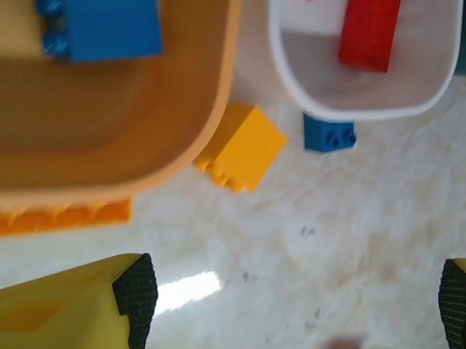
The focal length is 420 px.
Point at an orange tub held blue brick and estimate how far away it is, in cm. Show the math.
Location: (105, 19)
Edge pixels: (49, 21), (158, 15)
Span in pixels = √((158 − 49)² + (21 − 15)²) = 109 px
Real span ≈ 4.5 cm
Distance from the camera = focal length × real span ÷ span in pixels = 420 × 4.5 ÷ 109 = 17.3 cm
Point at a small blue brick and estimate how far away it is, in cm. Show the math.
Location: (328, 133)
Edge pixels: (304, 131), (356, 141)
Span in pixels = √((356 − 304)² + (141 − 131)²) = 53 px
Real span ≈ 3.7 cm
Distance from the camera = focal length × real span ÷ span in pixels = 420 × 3.7 ÷ 53 = 29.3 cm
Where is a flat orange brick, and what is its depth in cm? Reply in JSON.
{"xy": [51, 219], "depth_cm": 17.9}
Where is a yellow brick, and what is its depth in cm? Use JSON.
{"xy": [241, 145], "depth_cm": 22.4}
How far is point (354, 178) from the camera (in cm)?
33.3
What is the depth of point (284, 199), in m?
0.289
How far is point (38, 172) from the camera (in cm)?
15.1
